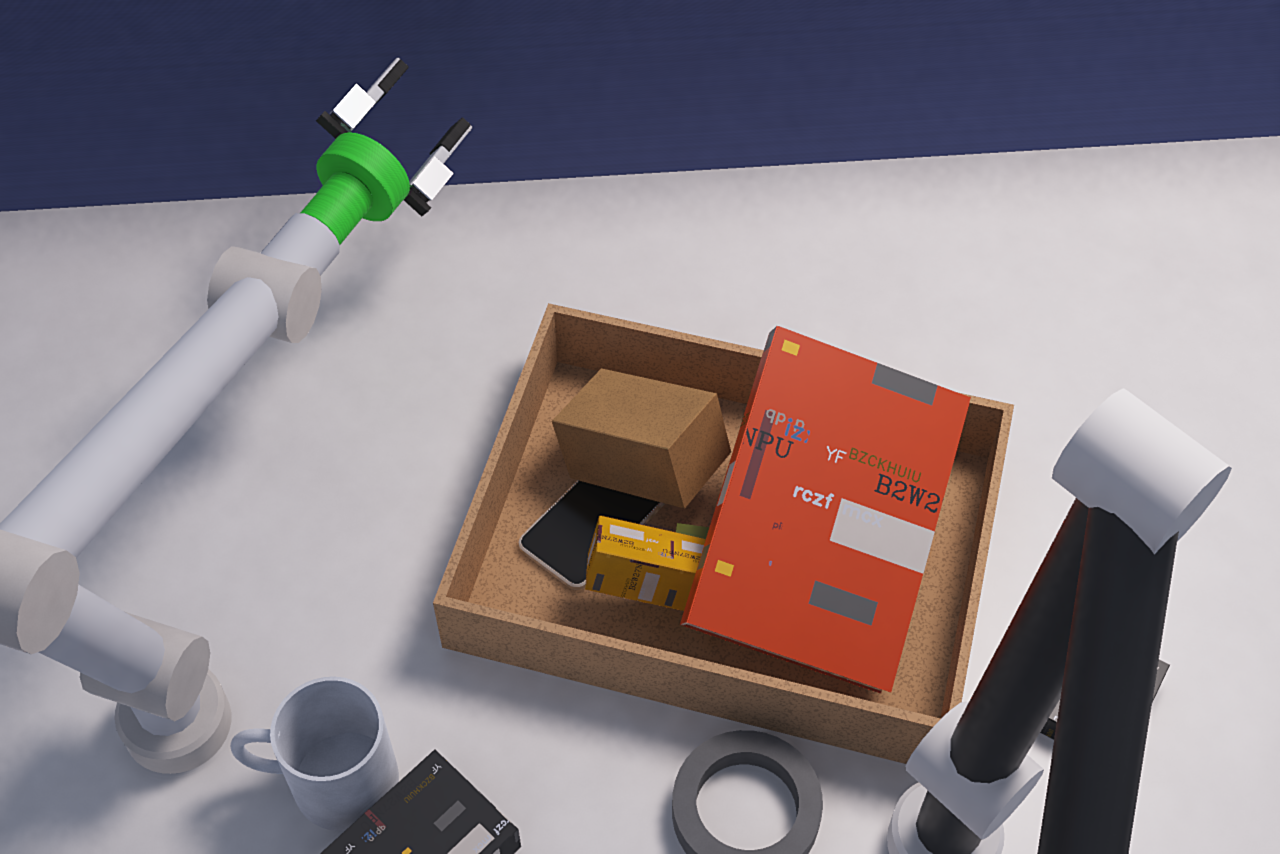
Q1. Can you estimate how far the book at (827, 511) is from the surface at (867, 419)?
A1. About 0.08 m, straight-line.

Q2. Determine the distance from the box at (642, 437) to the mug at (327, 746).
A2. That's roughly 0.34 m.

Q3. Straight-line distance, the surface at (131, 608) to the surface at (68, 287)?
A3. The distance is about 0.35 m.

